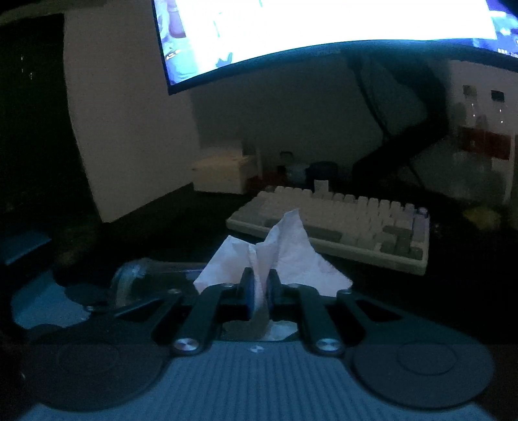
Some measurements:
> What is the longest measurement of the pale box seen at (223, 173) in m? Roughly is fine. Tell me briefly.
I'd say 0.16 m.
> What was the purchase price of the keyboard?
The photo cannot tell us its price.
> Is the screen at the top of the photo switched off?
No, it is lit.
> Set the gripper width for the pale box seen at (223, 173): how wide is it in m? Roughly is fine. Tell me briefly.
Roughly 0.08 m.
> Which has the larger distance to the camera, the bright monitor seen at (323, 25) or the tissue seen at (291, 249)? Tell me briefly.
The bright monitor is deeper.
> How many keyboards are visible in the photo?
One.
